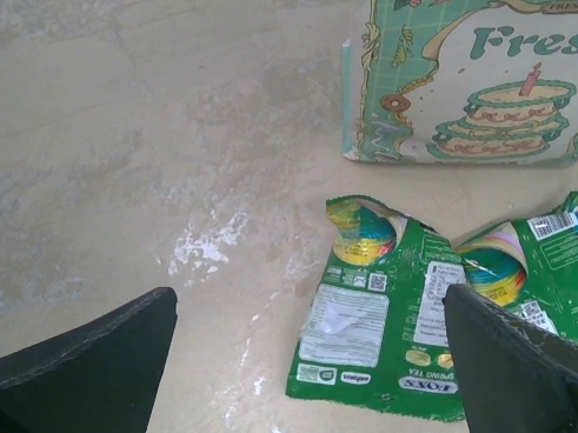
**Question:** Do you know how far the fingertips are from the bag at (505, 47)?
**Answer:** 0.174 m

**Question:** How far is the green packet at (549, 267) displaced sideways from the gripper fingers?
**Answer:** Right by 0.175 m

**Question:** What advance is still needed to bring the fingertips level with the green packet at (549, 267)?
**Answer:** 0.127 m

